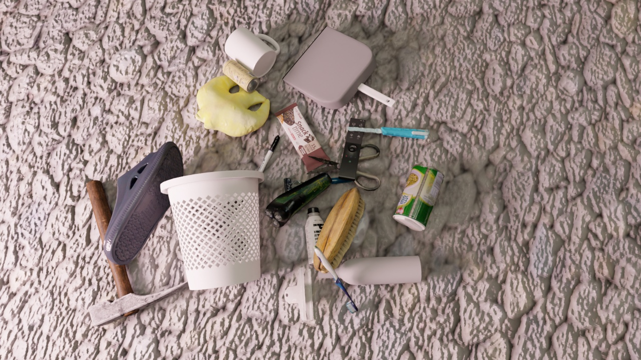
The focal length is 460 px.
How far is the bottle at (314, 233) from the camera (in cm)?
92.9
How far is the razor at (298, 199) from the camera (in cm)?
93.4
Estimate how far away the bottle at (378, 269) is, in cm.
89.8
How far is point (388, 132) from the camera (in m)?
0.98
